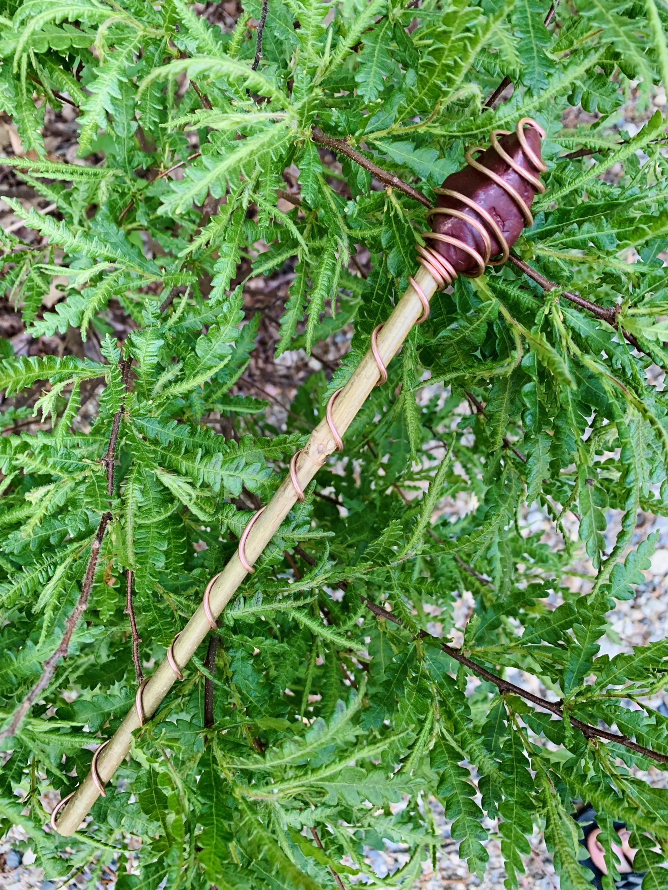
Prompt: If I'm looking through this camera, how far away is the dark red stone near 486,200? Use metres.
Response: 0.303 m

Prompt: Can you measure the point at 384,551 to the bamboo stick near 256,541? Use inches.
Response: 3.0 in

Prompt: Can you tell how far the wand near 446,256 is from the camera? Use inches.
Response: 12.2 in

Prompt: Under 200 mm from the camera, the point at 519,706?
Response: nope

